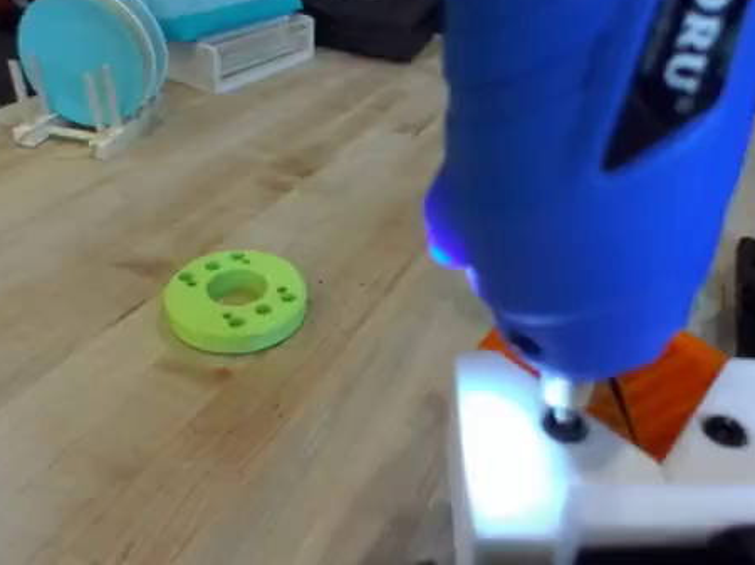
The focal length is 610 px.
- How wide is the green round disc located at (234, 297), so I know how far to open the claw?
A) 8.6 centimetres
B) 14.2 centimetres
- A)
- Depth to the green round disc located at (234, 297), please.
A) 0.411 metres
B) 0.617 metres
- A)
